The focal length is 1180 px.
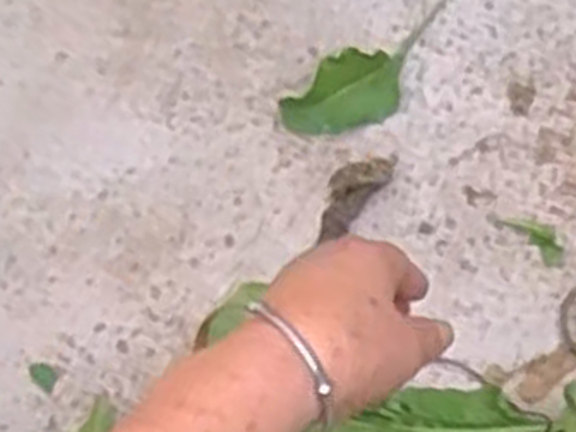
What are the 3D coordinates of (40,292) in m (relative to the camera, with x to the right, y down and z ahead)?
(-0.165, 0.052, 0.813)

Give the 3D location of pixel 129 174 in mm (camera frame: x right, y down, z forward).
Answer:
(-107, -28, 826)

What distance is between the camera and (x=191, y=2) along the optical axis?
33.96 inches

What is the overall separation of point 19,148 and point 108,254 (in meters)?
0.10

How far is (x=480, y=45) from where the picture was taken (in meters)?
0.82

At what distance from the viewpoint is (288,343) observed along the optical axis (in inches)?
16.61

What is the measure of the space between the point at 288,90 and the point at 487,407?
25.9 centimetres

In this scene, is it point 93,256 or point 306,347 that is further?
point 93,256

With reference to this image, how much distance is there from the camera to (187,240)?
810 millimetres

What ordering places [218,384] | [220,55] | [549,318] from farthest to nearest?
[220,55] > [549,318] > [218,384]

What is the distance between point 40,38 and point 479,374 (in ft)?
1.28

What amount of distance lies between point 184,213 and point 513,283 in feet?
0.75

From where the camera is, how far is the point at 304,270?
475mm

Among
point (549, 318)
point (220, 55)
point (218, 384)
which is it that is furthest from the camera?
point (220, 55)

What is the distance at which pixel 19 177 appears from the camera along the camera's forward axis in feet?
2.76

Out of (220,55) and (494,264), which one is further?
(220,55)

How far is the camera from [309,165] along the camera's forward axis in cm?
81.3

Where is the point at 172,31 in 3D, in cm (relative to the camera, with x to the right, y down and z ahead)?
(-8.0, -12.9, 85.8)

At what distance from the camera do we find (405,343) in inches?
17.91

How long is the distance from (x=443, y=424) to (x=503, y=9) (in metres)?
0.30

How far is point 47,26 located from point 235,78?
14.0cm

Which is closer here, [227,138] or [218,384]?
[218,384]

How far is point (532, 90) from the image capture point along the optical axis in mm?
807
